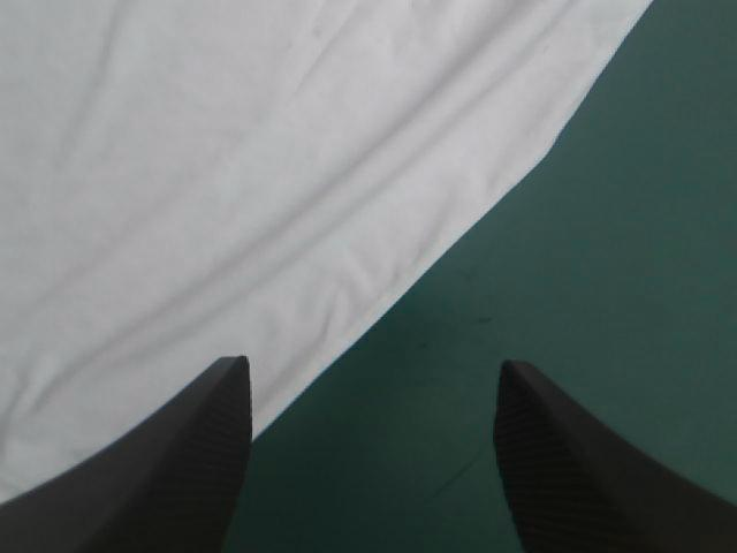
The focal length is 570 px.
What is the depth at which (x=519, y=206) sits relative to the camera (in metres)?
0.272

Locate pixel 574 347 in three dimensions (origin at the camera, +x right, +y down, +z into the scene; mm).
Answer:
(98, 46, 271)

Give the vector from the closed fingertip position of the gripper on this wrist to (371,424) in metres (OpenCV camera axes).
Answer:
(0.001, 0.051, 0.148)

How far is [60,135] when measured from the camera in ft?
0.860

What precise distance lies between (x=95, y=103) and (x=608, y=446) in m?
0.257

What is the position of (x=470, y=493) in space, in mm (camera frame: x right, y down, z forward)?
(48, 114, 269)

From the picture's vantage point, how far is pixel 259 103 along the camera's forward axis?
266 millimetres

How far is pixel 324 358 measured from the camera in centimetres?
27.0

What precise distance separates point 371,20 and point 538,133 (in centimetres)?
9.6

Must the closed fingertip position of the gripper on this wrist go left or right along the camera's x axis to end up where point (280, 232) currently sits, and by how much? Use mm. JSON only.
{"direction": "left", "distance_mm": 42}

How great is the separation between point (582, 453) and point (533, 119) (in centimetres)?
21.5

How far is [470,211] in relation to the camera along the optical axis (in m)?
0.267

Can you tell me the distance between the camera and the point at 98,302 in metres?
0.270

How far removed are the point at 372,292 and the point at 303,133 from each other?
0.081 meters

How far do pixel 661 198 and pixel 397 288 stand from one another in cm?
13.2

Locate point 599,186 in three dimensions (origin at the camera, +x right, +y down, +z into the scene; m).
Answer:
(0.111, -0.030, 0.273)

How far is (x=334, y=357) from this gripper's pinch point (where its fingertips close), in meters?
0.150

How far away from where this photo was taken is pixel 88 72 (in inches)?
10.24

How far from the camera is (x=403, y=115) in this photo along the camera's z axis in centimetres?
26.9

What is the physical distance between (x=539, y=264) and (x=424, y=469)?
0.365 feet

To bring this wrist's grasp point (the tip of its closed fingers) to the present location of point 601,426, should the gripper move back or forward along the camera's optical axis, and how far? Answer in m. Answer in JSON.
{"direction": "back", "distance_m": 0.030}

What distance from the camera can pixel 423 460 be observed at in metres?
0.270
